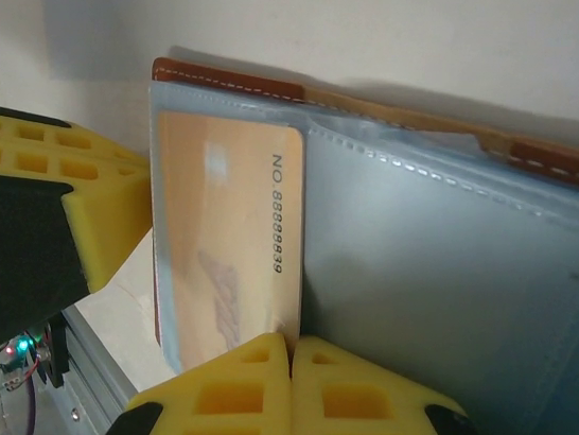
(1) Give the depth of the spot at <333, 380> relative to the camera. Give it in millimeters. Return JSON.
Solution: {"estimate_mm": 72}
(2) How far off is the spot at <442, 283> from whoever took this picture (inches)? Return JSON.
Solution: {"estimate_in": 2.6}
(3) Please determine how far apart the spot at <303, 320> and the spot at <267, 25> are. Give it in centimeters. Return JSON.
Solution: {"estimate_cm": 6.6}
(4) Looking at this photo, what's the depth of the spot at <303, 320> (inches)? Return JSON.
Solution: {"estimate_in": 3.6}
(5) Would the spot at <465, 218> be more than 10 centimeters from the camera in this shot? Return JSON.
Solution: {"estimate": false}
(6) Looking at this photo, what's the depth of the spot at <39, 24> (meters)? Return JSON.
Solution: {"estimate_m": 0.199}
